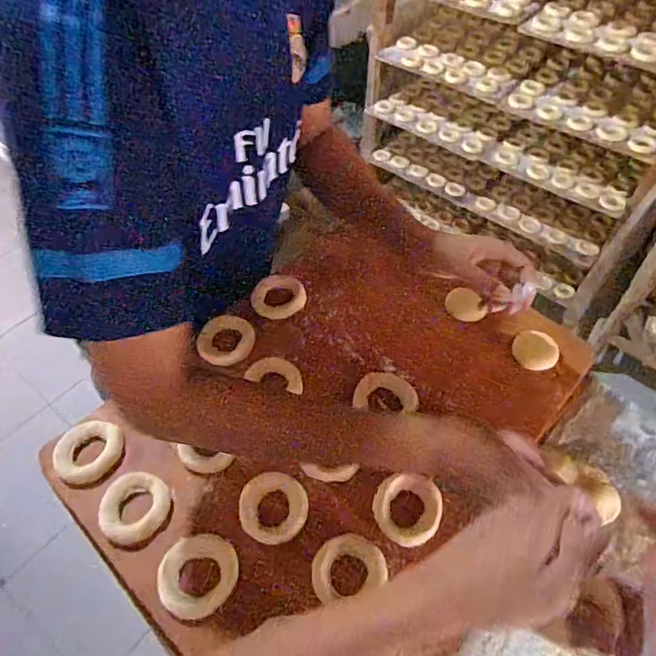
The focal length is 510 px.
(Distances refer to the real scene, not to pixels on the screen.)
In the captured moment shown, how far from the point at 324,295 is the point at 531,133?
1213 mm

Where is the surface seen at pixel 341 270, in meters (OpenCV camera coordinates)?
(0.021, -0.087, 0.762)

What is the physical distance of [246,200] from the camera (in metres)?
0.619

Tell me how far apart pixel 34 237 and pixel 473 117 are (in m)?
1.608

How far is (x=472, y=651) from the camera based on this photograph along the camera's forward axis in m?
0.540

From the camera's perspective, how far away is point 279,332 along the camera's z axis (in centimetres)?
71.1

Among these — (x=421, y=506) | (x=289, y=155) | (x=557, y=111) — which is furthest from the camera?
(x=557, y=111)

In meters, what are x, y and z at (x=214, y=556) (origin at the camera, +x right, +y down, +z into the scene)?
(-0.120, 0.241, 0.536)

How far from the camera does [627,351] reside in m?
1.697

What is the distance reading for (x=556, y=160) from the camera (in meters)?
1.548

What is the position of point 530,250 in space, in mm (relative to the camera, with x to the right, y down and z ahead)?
(712, -273, 1783)

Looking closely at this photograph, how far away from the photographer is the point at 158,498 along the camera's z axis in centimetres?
56.9

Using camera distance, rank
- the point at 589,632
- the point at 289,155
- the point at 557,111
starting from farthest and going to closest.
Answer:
the point at 557,111, the point at 289,155, the point at 589,632

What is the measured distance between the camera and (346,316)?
0.737 m

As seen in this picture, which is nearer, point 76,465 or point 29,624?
point 76,465

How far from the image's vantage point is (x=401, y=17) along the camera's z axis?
1.680 m

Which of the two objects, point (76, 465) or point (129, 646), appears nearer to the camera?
point (76, 465)

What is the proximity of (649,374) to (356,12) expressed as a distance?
1.551 metres

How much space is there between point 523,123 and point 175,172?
146.8 centimetres

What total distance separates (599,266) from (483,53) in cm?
77.7

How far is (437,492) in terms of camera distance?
565 millimetres

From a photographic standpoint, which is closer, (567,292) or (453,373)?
(453,373)

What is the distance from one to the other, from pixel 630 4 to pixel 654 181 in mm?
457
